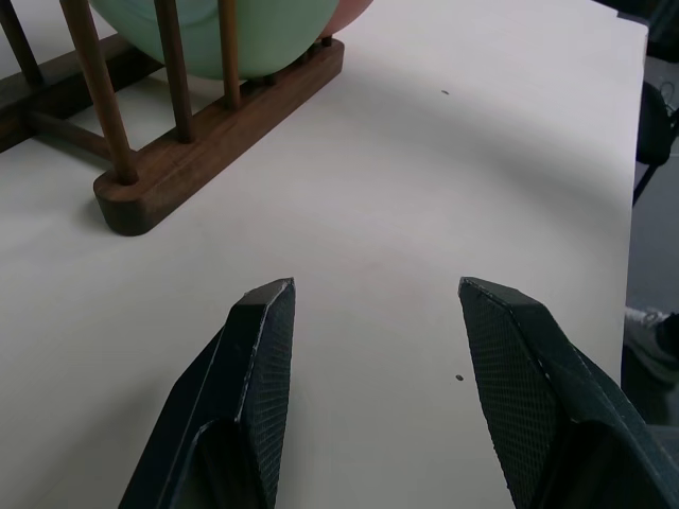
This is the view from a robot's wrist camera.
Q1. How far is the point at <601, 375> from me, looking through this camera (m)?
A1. 0.065 m

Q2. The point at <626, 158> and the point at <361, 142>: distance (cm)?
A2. 19.6 cm

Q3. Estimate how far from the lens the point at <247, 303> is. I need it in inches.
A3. 3.2 in

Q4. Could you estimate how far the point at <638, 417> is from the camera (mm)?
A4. 61 mm

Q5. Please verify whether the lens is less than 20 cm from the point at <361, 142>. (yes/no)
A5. no

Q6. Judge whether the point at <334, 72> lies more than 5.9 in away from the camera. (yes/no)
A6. yes

